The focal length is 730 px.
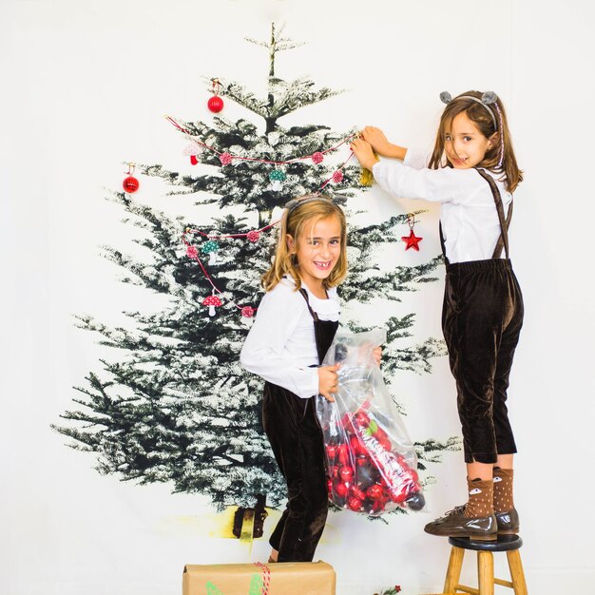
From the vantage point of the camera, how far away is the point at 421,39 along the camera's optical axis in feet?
8.02

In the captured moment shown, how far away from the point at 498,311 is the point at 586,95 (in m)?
0.94

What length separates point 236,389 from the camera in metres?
2.43

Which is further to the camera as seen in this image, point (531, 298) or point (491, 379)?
point (531, 298)

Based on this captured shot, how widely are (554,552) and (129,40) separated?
2255 millimetres

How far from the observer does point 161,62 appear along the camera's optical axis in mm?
2414

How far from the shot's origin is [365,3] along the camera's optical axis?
8.01 feet

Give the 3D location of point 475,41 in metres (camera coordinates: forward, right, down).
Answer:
(2.45, 0.60, -0.86)

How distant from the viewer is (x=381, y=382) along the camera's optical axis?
86.0 inches

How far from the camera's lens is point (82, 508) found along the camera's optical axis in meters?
2.42

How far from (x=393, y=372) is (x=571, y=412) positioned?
2.07 feet

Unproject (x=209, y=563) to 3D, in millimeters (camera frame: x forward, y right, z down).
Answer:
(2430, -294, 887)

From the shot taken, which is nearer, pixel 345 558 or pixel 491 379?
pixel 491 379

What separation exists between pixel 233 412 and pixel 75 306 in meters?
0.63

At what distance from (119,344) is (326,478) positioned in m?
0.83

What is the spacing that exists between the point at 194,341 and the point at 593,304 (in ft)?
4.48

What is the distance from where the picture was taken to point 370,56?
244 cm

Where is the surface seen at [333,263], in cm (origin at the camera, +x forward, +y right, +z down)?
(219, 11, -10)

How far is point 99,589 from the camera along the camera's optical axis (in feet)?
7.95

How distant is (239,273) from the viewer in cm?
242
